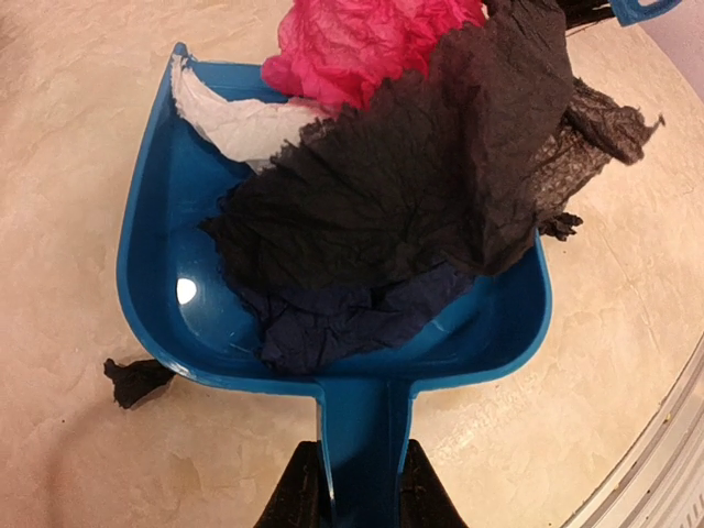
Check whether the distance from the camera to the spot at <582, 293> is below 30 centimetres. Reply YES or NO. YES
Depth check: is the blue dustpan at pixel <165, 253> in front of the large black sheet at pixel <418, 176> from the camera's point of view? Reply YES or NO. NO
The blue dustpan at pixel <165, 253> from the pink wad at pixel <363, 44>, distance (centimeters)? 7.7
What's farther from the viewpoint: the pink wad at pixel <363, 44> or the spot at <196, 438>? spot at <196, 438>
Can you tell me whether the spot at <265, 155> or the spot at <435, 217> is closer to the camera? spot at <435, 217>
The spot at <123, 81> is how far from the camera (centimeters)? 20.4
